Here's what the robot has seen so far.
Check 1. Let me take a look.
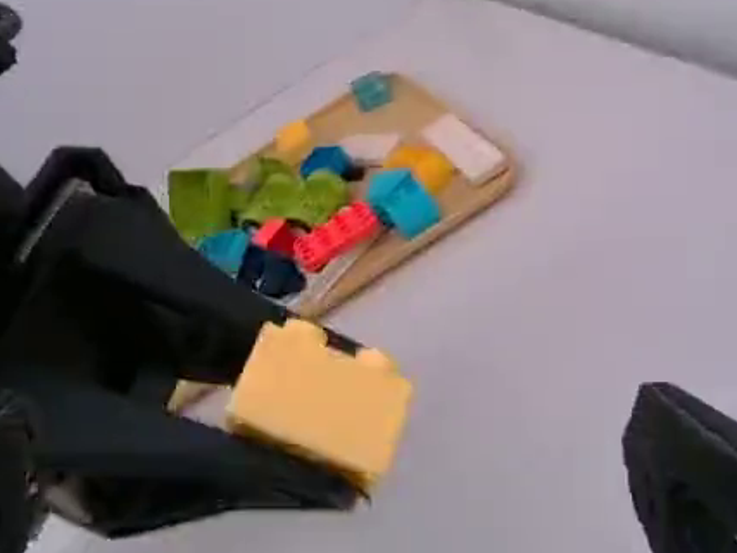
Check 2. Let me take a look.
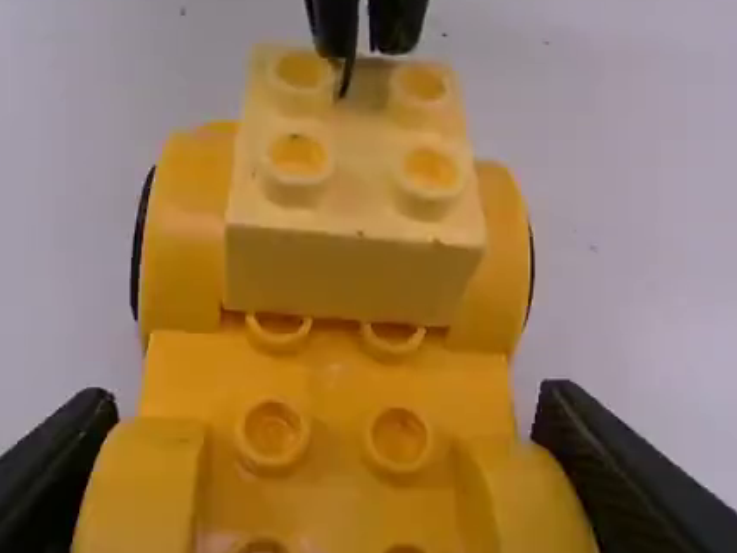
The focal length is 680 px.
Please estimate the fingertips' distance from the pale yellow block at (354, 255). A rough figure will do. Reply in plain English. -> That's about 0.03 m.
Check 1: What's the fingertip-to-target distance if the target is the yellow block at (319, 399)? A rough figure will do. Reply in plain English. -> 0.04 m, roughly.
